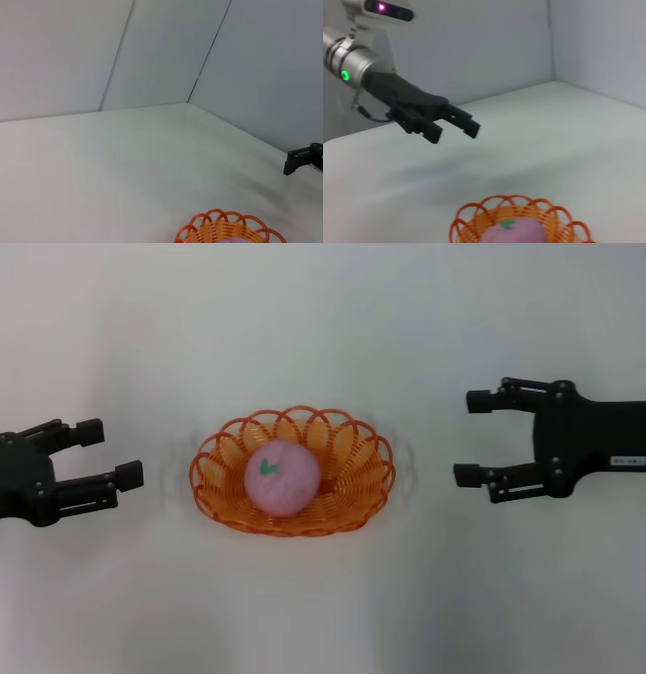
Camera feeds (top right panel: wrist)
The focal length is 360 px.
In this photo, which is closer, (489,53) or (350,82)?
(350,82)

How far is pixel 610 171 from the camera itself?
1.603 ft

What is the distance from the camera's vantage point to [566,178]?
1.617ft

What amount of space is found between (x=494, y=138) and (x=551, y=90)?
0.922 ft

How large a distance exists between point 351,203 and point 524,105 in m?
0.428

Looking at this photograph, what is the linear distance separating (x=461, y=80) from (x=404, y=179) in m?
0.378

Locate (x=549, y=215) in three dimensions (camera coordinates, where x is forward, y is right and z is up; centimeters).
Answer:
(37.8, 6.8, -9.9)

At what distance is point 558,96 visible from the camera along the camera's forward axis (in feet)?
2.732

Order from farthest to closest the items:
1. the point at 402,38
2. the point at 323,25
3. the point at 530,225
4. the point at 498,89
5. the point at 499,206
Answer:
the point at 498,89 → the point at 402,38 → the point at 323,25 → the point at 499,206 → the point at 530,225

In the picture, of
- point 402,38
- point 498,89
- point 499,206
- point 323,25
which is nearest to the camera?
point 499,206

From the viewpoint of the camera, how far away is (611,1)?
69.2 centimetres

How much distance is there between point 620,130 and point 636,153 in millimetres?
86

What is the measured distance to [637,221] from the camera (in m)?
0.387

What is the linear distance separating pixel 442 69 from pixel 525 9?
0.823 ft

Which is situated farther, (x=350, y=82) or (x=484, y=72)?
(x=484, y=72)

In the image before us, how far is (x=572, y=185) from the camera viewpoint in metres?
0.473

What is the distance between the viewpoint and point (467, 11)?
2.765 feet

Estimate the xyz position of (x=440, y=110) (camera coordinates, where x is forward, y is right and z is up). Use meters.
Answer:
(0.437, -0.053, 0.013)

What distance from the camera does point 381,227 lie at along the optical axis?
45.8cm

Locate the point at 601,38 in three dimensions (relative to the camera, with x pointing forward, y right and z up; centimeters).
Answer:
(74.5, 24.2, 17.2)

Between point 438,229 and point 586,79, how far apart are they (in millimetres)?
541

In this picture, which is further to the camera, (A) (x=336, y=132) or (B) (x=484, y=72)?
(A) (x=336, y=132)

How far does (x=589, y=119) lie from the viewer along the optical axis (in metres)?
0.669
